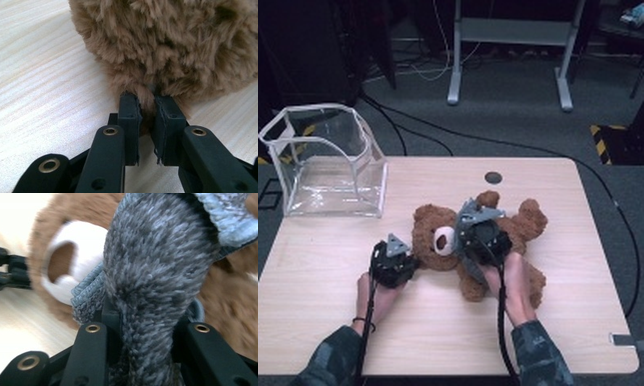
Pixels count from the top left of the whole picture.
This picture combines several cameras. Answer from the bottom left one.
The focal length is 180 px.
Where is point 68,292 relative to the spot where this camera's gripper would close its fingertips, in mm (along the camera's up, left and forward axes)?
(4, 46, 8)

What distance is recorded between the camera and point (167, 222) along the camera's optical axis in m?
0.07

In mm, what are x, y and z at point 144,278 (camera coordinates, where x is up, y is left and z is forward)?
(4, -6, 68)

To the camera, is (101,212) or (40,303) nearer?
(101,212)

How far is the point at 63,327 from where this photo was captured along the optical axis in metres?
0.19

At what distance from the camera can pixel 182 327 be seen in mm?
75

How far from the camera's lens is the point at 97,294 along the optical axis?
90 millimetres

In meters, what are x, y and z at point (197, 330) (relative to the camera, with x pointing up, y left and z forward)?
(-0.016, -0.027, 0.070)

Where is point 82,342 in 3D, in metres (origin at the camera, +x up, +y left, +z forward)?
(-0.019, 0.016, 0.061)

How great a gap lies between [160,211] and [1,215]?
28.5 cm

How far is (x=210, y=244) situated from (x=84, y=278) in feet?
0.21

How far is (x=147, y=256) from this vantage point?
67 millimetres

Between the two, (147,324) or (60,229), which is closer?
(147,324)

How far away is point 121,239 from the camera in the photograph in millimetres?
70

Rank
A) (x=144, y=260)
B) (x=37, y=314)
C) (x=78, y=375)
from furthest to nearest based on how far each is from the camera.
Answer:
(x=37, y=314) > (x=144, y=260) > (x=78, y=375)

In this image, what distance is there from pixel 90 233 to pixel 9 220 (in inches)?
8.21

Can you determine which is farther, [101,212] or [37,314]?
[37,314]

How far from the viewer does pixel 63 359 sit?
0.06 metres

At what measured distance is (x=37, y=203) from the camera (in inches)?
10.63

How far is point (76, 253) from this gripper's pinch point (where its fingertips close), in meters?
0.05

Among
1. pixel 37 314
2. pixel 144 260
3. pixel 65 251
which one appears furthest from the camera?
pixel 37 314

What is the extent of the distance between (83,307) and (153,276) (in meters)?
0.04

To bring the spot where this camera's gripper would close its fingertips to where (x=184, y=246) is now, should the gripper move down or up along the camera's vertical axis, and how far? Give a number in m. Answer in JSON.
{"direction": "up", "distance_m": 0.022}

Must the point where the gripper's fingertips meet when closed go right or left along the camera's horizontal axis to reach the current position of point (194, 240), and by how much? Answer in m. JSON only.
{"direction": "right", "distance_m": 0.020}

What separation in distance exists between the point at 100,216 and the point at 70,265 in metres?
0.04

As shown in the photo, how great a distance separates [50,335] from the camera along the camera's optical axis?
184mm

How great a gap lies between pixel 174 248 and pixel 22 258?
0.18m
